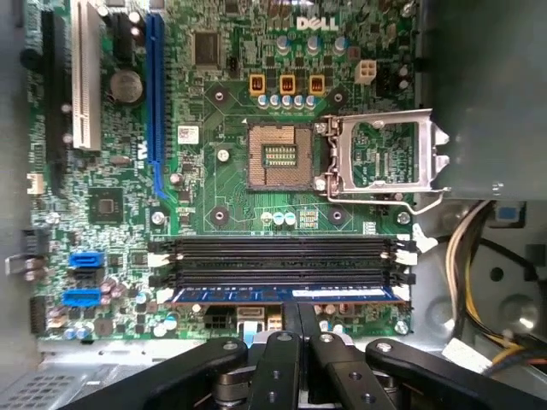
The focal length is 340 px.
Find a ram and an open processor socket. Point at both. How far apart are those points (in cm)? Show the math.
Ram: pixel (256, 295), depth ≈ 20.2 cm
Open processor socket: pixel (278, 153), depth ≈ 21.3 cm
Difference across the image ≈ 8.7 cm
Depth difference = 21.3 − 20.2 = 1.1 cm
Distance = √(difference across the image² + depth difference²) = √(8.7² + 1.1²) = 8.8 cm
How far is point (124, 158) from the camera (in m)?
0.210
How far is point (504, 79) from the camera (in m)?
0.146
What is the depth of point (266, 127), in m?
0.212
